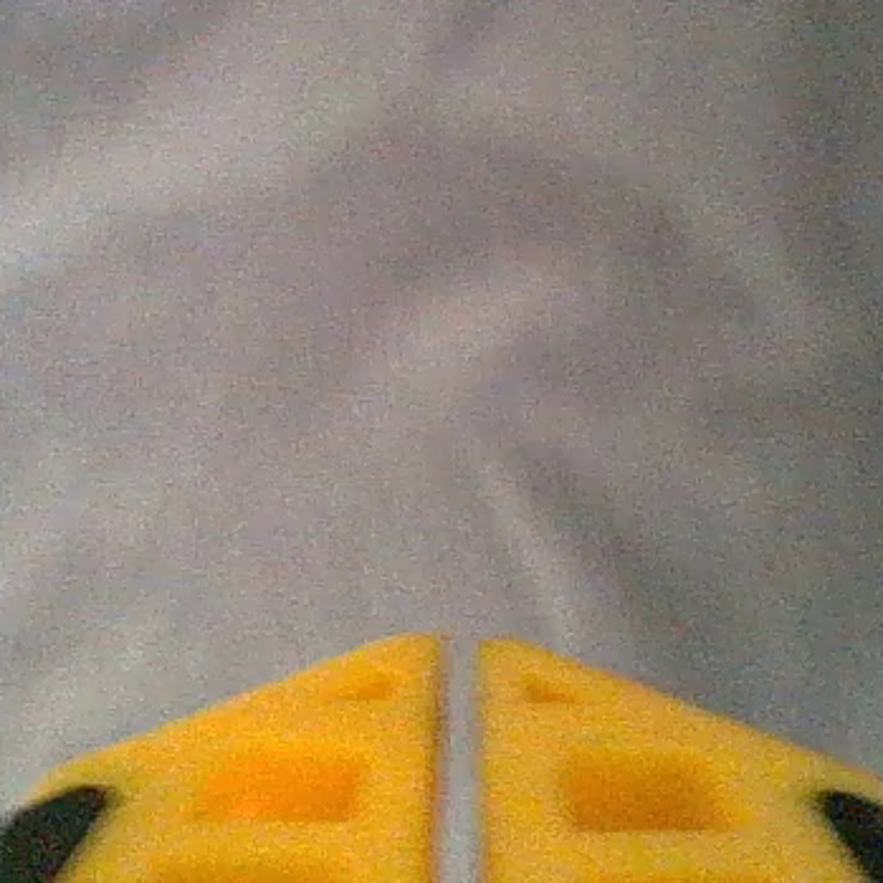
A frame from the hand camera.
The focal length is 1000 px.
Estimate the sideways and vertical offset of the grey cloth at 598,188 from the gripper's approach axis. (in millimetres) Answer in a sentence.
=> The in-plane displacement from the gripper axis to the grey cloth at 598,188 amounts to 17 mm right and 31 mm up.
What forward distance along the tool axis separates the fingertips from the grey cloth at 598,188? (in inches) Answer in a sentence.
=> Moving straight along its axis, the tool tip reaches the level of the grey cloth at 598,188 after 2.0 in.
